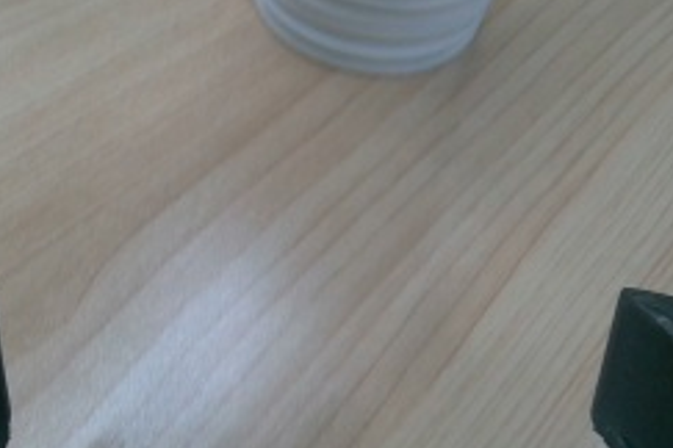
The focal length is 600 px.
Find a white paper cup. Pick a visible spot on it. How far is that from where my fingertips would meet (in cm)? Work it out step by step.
Where the fingertips would meet: pixel (316, 326), depth ≈ 11.2 cm
White paper cup: pixel (375, 29), depth ≈ 16.2 cm
Forward = object depth - fingertip depth = 16.2 - 11.2 = 5.0 cm
Right of the fingertips ≈ 2.0 cm
Down from the fingertips ≈ -8.0 cm
Straight-line distance = sqrt(forward^2 + right^2 + down^2) = sqrt(5.0^2 + 2.0^2 + (-8.0)^2) = 9.6 cm
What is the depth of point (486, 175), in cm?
16.1
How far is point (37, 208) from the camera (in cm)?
14.8
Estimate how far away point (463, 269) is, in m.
0.147
